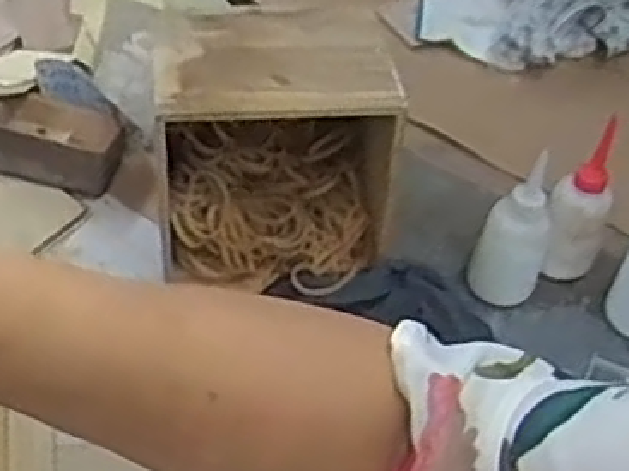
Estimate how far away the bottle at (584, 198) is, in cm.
92.9
